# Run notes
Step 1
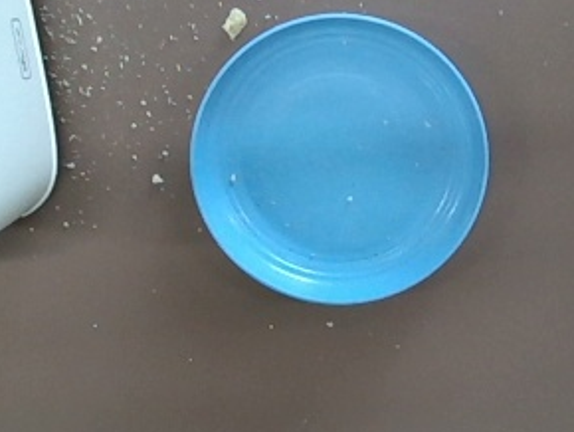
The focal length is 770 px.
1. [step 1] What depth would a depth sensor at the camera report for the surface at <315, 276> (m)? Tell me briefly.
That's 0.544 meters.
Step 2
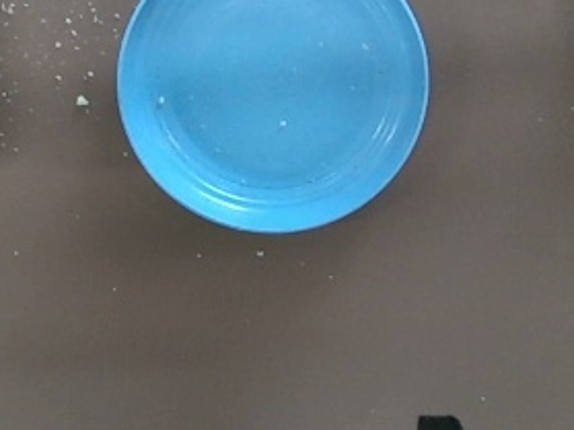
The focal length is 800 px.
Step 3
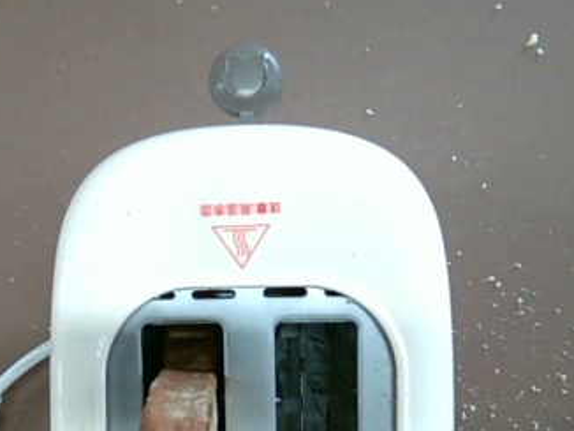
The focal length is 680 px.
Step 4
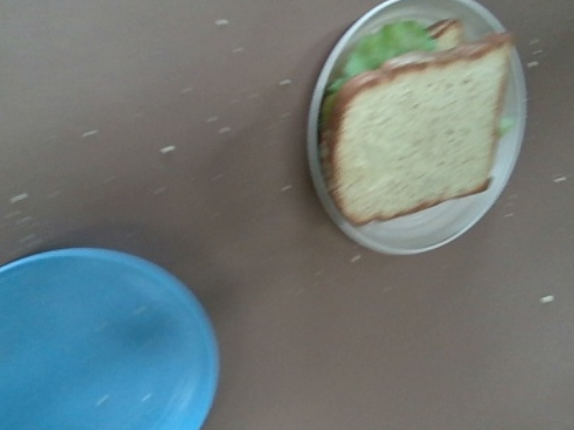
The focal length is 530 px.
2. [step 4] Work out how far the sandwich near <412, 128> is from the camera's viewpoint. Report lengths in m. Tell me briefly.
0.375 meters or so.
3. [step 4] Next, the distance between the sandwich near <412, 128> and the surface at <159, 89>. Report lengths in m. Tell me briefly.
I'd say 0.174 meters.
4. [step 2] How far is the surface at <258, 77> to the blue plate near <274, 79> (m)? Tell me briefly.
About 0.011 meters, straight-line.
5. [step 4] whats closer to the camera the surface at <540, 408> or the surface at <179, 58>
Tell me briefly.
The surface at <179, 58> is closer.
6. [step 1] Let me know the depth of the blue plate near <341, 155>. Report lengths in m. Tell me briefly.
About 0.526 meters.
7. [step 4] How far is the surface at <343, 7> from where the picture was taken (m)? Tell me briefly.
0.397 meters from the camera.
